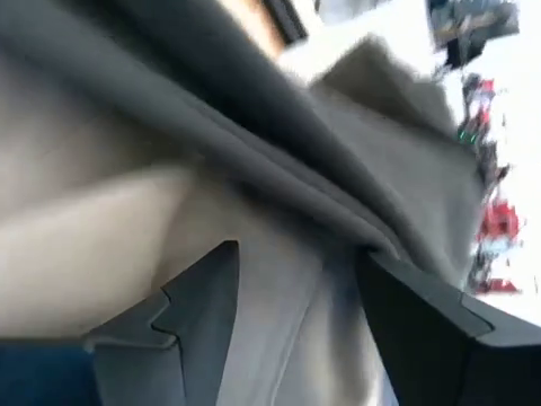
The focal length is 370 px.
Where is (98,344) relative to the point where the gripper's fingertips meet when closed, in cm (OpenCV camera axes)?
(-2.4, -0.4, -7.3)

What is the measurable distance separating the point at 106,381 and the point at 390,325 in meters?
0.064

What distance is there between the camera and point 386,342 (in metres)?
0.085

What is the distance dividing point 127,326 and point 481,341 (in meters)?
0.055

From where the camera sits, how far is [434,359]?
0.215 feet

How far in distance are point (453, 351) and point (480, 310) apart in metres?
0.010

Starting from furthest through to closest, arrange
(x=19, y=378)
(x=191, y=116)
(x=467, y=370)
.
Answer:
(x=191, y=116)
(x=467, y=370)
(x=19, y=378)

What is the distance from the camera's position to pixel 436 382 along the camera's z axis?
2.57 inches

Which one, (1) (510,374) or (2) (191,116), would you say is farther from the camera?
(2) (191,116)

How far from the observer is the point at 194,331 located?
0.067m

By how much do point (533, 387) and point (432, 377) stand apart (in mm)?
24

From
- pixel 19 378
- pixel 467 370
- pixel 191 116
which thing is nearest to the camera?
pixel 19 378

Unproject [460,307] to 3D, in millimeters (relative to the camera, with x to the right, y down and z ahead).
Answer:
(34, 19, 67)

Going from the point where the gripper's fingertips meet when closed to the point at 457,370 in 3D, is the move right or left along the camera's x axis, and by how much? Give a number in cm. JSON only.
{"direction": "right", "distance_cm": 2.3}

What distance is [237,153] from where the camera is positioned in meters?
0.102

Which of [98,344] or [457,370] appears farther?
[457,370]

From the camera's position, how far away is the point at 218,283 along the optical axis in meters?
0.083

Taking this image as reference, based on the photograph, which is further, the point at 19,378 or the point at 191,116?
the point at 191,116

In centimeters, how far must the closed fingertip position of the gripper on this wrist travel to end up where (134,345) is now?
7.0

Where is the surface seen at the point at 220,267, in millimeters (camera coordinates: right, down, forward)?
(-12, 15, 87)

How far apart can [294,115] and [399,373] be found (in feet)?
0.238

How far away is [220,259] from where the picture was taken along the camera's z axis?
9.0 cm

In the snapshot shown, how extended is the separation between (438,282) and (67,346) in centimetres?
7.0

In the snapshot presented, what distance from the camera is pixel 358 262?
0.102m

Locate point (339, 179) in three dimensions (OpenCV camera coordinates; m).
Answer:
(0.021, -0.007, 0.113)

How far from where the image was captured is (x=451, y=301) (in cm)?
6.9
